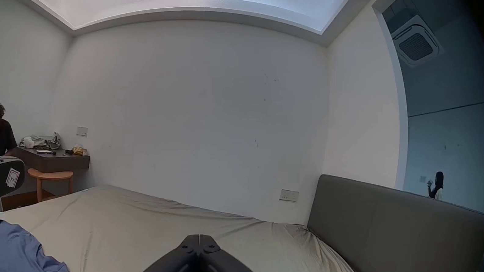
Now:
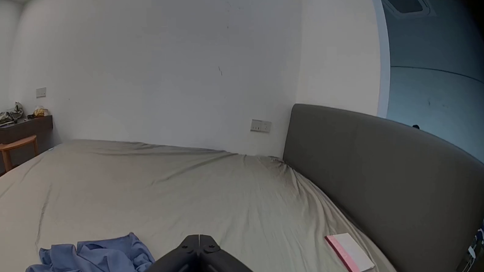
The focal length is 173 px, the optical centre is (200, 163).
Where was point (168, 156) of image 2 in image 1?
[202, 220]
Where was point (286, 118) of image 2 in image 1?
[313, 188]
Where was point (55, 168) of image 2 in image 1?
[93, 213]
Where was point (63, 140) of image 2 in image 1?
[97, 183]
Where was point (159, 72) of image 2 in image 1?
[201, 138]
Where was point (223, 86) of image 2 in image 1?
[258, 157]
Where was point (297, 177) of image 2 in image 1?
[320, 245]
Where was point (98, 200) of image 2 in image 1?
[141, 257]
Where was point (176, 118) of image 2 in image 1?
[211, 183]
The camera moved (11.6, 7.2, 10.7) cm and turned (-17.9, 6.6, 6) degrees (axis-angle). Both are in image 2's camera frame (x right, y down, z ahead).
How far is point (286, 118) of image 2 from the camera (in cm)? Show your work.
In image 1: (313, 188)
Lens distortion: too large to triangulate
Depth by eye: about 134.1 cm
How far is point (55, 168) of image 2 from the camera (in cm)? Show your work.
In image 1: (93, 213)
Lens distortion: too large to triangulate
Depth by eye: about 80.0 cm
